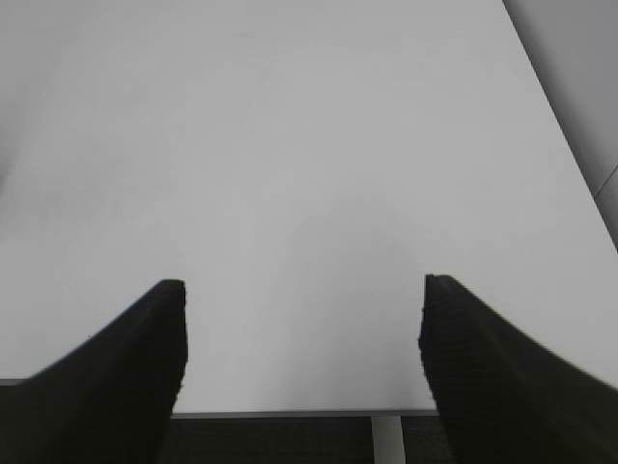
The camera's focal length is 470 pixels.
depth at pixel [266, 353]: 35 centimeters
distant one of the white leg seen at [386, 440], pixel [105, 354]: the white leg seen at [386, 440]
closer one (pixel [172, 61], pixel [372, 245]): pixel [372, 245]
depth of pixel [383, 440]: 116 centimeters
farther item, pixel [185, 168] vs pixel [327, 340]: pixel [185, 168]
